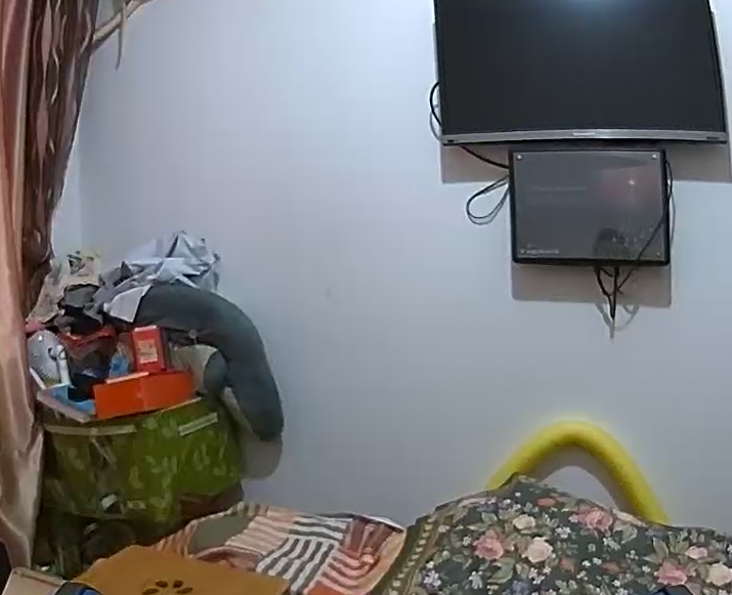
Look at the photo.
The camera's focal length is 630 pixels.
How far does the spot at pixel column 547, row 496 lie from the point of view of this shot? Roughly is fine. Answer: It's about 95 centimetres away.
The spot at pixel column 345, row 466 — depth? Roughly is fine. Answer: The spot at pixel column 345, row 466 sits about 186 centimetres away.
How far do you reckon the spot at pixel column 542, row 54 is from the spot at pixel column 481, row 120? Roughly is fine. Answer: About 24 centimetres, straight-line.
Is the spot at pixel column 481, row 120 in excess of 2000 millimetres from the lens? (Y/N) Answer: N
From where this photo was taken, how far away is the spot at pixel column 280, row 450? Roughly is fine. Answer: The camera is 194 centimetres from the spot at pixel column 280, row 450.
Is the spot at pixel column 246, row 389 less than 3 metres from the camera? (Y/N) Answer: Y
